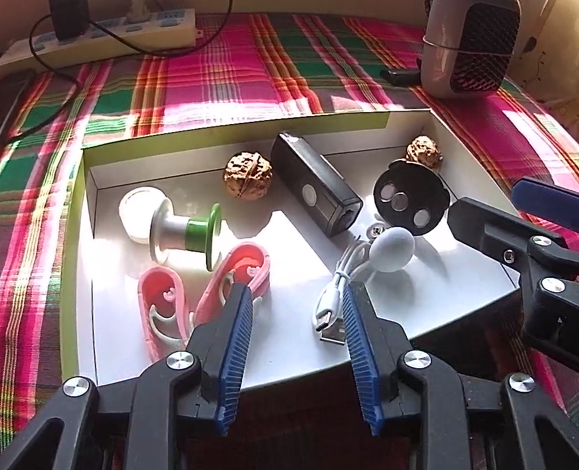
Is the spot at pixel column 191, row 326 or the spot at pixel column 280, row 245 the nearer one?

The spot at pixel column 191, row 326

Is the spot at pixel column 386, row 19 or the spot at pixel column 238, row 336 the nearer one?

The spot at pixel column 238, row 336

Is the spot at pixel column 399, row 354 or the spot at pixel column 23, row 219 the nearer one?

The spot at pixel column 399, row 354

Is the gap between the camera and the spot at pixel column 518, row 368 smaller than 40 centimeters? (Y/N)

Y

